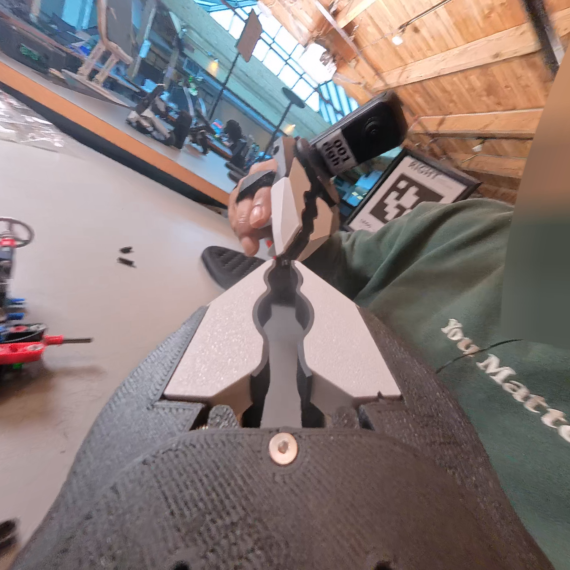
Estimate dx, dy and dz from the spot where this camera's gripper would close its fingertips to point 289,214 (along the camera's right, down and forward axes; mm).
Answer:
(3, -34, 12)

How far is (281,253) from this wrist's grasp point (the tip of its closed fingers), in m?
0.006

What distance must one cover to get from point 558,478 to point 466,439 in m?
0.18

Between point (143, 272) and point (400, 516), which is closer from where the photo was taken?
point (400, 516)

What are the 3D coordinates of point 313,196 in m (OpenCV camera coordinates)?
(0.028, -0.086, 0.231)

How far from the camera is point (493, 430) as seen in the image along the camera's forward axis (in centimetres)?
18.1

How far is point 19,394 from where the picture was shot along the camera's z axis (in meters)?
0.14

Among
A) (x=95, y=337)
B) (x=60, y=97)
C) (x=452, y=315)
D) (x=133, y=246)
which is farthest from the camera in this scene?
(x=60, y=97)

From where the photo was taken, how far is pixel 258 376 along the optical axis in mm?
70

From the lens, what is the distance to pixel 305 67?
4684mm

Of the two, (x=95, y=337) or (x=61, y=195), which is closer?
(x=95, y=337)

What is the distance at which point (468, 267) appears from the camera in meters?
0.27

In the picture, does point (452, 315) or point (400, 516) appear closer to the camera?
point (400, 516)

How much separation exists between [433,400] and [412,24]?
5.02 meters

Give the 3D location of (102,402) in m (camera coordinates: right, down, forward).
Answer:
(-0.118, 0.076, 0.155)

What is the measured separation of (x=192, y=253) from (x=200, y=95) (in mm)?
5657

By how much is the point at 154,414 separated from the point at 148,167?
0.67m

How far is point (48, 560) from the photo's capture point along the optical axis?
0.129 ft

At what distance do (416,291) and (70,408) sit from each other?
0.34 m

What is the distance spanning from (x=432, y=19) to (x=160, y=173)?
443.0 cm

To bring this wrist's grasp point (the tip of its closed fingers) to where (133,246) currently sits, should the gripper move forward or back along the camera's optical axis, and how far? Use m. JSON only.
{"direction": "forward", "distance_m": 0.162}

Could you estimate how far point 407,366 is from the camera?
0.07 metres

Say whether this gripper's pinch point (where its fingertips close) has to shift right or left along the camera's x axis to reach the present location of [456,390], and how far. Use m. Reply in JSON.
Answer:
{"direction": "right", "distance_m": 0.151}

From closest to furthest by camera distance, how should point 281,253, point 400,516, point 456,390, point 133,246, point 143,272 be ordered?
1. point 400,516
2. point 281,253
3. point 456,390
4. point 143,272
5. point 133,246

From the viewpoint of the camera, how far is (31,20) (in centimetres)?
260.6

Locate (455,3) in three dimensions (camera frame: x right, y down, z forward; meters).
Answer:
(1.908, -3.141, 2.670)

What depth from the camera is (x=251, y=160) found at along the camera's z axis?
12.117 feet
